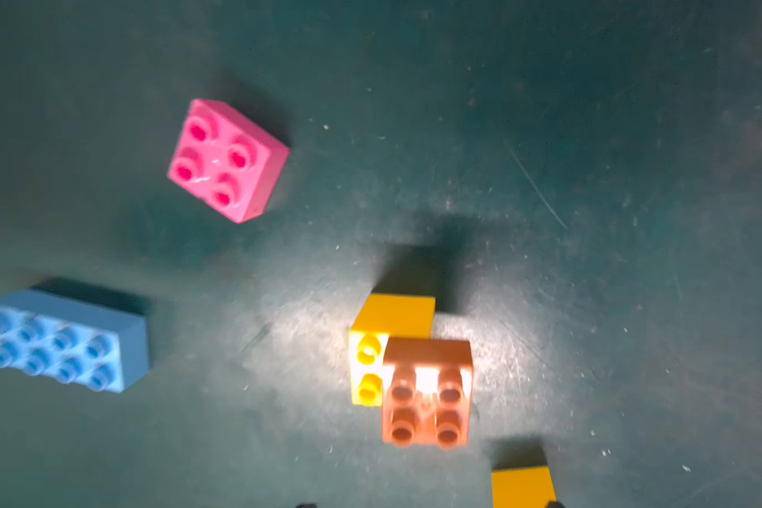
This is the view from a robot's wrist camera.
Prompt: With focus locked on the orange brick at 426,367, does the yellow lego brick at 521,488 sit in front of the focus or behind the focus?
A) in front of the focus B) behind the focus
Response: B

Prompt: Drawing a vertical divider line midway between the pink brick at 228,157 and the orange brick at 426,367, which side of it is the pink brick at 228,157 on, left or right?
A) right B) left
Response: B

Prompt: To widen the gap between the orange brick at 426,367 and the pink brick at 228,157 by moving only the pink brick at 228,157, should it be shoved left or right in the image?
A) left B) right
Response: A

